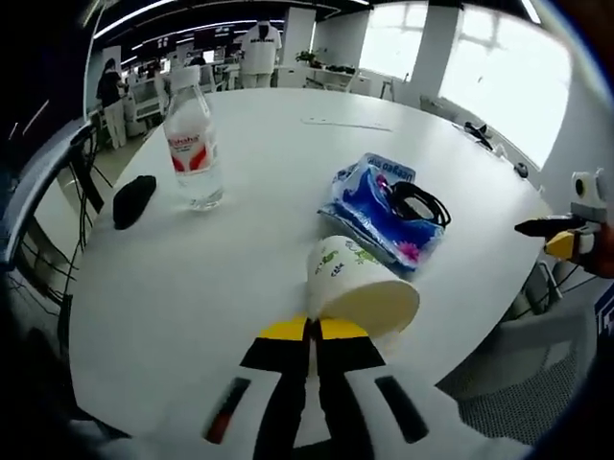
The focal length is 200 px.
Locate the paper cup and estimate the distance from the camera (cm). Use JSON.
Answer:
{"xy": [357, 287], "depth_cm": 9.9}

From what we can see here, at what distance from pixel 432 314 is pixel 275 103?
73.8cm

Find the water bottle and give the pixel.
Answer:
(195, 144)

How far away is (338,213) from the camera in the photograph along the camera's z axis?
234mm

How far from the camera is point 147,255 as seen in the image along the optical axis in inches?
6.98

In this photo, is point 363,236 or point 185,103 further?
point 363,236

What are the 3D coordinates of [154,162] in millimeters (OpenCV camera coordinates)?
(-323, -135, 302)

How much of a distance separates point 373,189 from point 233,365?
0.792 ft

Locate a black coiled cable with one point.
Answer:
[414,199]

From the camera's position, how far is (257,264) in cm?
19.7

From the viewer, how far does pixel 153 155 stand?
31.9 centimetres

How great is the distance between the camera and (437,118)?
1.096 m

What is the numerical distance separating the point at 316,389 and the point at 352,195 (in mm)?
213

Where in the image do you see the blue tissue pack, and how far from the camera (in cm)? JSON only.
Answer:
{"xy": [376, 203], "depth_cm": 23.7}

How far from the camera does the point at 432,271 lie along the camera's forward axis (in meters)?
0.217

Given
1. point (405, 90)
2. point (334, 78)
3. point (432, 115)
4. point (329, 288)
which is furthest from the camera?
point (334, 78)

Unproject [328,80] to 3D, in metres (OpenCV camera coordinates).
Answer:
(0.258, -2.544, 2.809)

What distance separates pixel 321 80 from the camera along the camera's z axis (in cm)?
280.8

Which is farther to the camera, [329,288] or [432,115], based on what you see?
[432,115]

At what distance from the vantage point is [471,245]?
258mm

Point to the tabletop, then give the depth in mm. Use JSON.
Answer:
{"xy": [240, 249], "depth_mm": 206}

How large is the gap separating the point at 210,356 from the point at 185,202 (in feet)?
0.669
